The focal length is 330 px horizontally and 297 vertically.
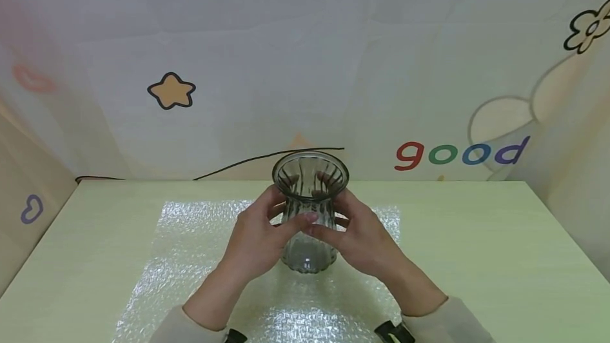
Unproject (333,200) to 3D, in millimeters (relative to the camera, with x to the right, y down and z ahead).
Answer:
(37, 44, 466)

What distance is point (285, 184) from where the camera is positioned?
44.5 centimetres

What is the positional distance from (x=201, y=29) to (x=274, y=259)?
1.380 ft

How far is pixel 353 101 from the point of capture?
636 millimetres

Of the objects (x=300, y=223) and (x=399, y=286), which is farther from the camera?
(x=300, y=223)

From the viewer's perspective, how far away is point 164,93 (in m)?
0.59

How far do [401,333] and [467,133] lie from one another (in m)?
0.47

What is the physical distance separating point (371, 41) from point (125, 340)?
25.56 inches

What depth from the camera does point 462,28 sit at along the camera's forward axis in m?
0.55

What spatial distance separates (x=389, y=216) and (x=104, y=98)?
59.7 cm

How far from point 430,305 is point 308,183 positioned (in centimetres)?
21.5

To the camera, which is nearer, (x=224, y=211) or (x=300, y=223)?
(x=300, y=223)

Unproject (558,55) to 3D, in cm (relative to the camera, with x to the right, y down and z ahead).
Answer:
(41.5, -21.4, 58.9)

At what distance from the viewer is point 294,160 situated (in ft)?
1.53

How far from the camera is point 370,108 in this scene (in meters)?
0.65

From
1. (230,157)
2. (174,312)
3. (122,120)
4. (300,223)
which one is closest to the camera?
(174,312)

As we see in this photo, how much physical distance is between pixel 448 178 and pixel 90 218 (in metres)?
0.78

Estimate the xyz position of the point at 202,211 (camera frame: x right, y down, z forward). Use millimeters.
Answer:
(-211, 90, 661)

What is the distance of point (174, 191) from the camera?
2.451 feet

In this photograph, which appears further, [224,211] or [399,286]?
[224,211]

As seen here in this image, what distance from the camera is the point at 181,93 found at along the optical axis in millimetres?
596

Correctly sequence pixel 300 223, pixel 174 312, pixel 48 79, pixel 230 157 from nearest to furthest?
pixel 174 312 < pixel 300 223 < pixel 48 79 < pixel 230 157

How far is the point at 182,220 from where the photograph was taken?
641 mm
